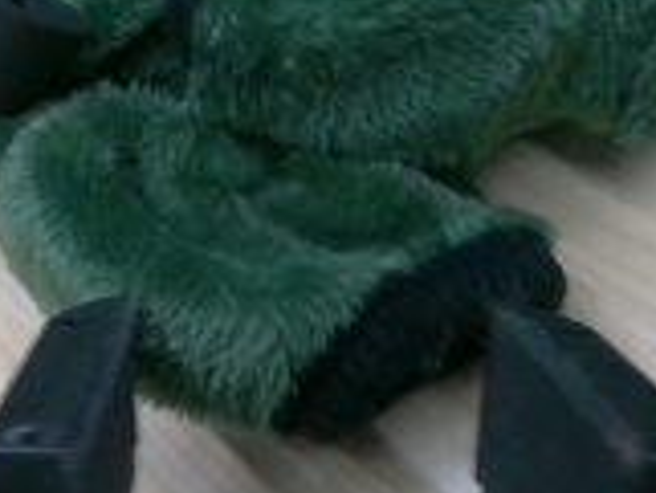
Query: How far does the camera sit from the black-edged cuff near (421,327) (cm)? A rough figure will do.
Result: ~10 centimetres
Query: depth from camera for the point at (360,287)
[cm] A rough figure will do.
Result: ~11 centimetres
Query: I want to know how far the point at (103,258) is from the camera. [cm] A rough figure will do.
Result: ~12 centimetres
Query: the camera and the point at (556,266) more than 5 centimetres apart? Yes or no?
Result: yes
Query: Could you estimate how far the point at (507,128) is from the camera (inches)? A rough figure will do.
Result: ~6 inches
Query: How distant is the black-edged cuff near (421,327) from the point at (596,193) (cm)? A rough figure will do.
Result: ~6 centimetres
